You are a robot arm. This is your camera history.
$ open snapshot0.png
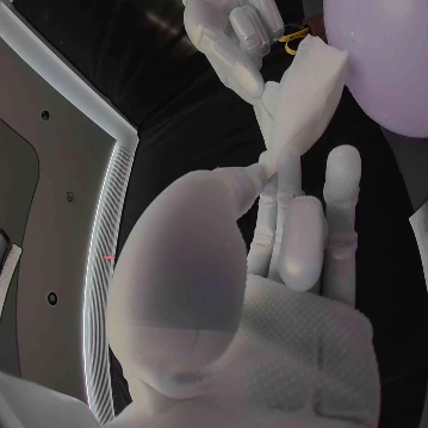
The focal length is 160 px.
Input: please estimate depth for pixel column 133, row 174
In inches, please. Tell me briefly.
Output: About 56 inches.
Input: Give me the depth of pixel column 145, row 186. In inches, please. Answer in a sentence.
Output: I'd estimate 49 inches.
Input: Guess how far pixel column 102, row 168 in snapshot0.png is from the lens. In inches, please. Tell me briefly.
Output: Depth: 47 inches.
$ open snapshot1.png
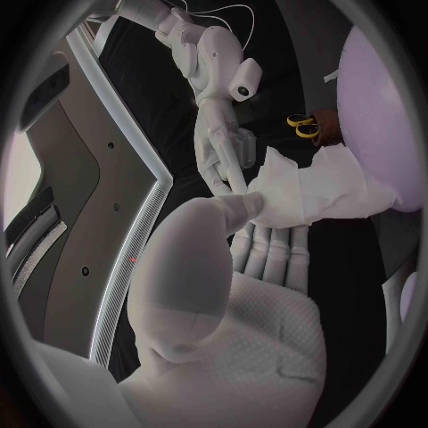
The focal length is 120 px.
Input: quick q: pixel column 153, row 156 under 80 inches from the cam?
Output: Yes.
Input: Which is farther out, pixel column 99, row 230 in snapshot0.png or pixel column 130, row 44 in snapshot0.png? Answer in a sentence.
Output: The farther one is pixel column 99, row 230 in snapshot0.png.
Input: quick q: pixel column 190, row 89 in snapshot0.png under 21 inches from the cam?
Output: No.
